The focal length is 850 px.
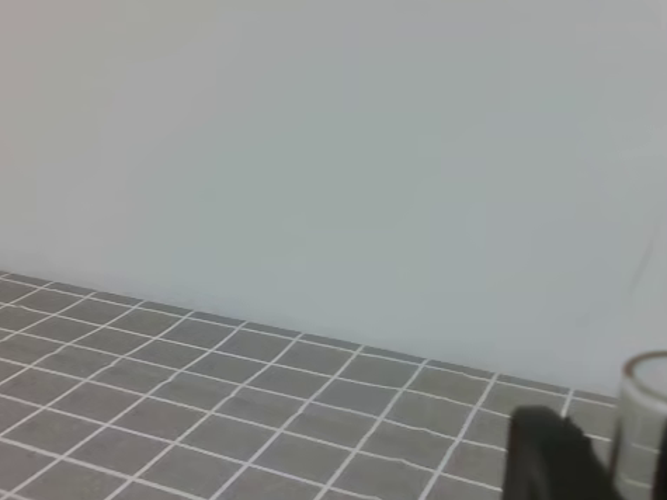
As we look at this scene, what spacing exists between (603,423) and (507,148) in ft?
0.57

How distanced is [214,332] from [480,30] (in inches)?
11.20

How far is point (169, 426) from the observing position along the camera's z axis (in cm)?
50.0

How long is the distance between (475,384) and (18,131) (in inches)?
16.33

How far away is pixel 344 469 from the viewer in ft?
1.51

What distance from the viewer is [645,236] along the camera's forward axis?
516 mm

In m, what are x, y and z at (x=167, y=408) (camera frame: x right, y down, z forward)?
(-0.103, 0.098, 0.521)

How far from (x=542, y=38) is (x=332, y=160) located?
0.511 ft

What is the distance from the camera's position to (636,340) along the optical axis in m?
0.54

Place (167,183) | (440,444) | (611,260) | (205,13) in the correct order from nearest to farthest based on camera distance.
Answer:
(440,444), (611,260), (205,13), (167,183)

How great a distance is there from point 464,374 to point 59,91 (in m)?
0.37

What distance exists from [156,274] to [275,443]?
242mm

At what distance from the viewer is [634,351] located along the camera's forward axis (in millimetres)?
540

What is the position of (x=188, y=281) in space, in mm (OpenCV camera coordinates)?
(-114, 25, 669)

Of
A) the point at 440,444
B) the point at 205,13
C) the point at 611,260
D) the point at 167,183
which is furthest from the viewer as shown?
the point at 167,183

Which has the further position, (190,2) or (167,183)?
(167,183)

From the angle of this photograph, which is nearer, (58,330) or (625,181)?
(625,181)

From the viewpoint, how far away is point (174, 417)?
0.51 metres

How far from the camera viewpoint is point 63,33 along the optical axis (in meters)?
0.64

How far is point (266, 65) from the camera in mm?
582

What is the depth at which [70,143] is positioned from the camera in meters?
0.67

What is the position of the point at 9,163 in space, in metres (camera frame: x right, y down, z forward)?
(-0.270, -0.072, 0.707)

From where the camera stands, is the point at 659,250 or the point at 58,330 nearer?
the point at 659,250
